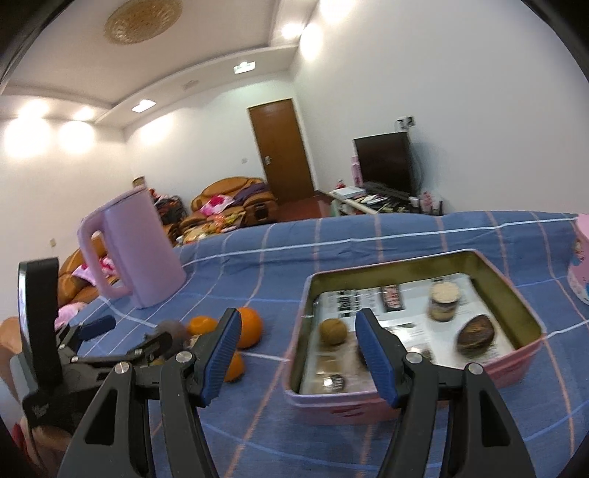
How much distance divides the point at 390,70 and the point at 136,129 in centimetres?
466.4

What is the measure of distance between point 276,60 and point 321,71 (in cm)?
147.3

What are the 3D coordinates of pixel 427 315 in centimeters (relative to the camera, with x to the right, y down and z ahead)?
(13.8, 6.5, 20.3)

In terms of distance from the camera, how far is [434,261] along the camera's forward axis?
0.222m

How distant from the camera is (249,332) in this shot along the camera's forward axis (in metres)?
0.224

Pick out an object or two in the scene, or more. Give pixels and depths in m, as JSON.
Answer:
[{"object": "dark oval fruit", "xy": [477, 335], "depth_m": 0.131}, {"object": "little jar", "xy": [445, 298], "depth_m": 0.179}, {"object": "pink tin box", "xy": [368, 408], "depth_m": 0.113}, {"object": "small brownish round fruit", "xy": [333, 331], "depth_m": 0.202}]

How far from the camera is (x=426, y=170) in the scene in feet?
4.321

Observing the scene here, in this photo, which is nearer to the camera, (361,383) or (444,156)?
(361,383)

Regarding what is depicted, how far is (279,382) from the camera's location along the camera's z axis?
18.1cm

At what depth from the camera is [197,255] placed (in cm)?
44.6

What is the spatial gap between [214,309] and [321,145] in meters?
3.623

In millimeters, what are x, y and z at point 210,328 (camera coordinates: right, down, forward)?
(-102, 90, 244)

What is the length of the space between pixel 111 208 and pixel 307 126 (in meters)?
4.124

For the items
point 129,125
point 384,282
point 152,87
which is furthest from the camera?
point 129,125

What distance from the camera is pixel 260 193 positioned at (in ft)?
11.248

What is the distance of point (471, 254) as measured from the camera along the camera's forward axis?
0.203 meters

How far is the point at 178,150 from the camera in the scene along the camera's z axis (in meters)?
3.627

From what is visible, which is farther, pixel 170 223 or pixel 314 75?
pixel 170 223
